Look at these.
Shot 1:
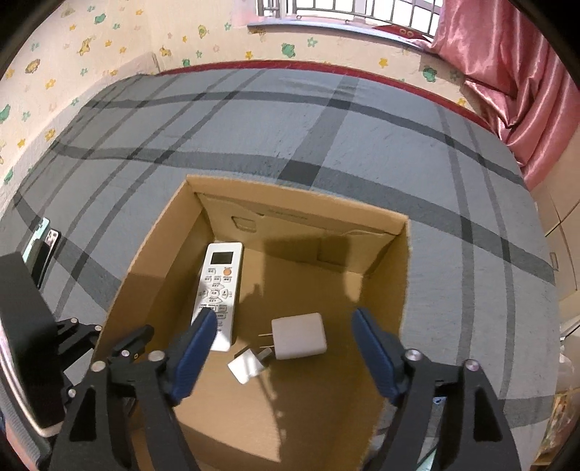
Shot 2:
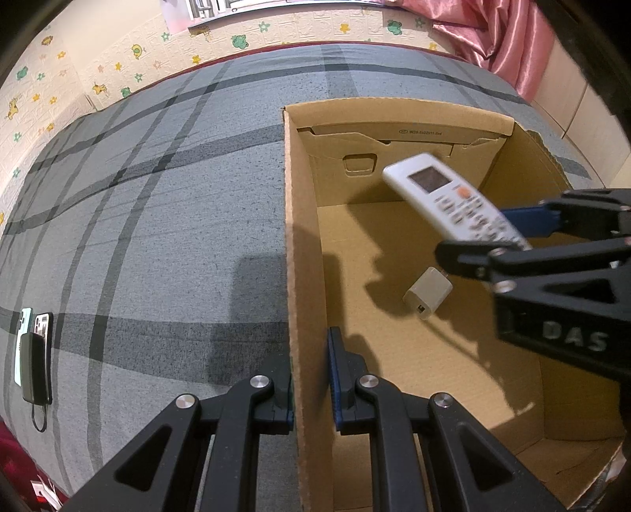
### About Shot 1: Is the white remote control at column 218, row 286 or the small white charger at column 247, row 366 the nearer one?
small white charger

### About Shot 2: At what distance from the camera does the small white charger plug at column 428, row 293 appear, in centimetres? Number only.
16

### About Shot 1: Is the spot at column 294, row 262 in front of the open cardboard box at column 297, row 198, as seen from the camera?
No

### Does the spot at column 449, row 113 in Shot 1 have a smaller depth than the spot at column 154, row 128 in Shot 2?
No

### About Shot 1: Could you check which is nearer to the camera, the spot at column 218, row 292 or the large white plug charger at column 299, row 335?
large white plug charger at column 299, row 335

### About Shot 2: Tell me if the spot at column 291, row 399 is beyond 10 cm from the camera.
No

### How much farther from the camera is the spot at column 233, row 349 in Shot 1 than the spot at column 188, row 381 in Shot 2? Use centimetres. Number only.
5

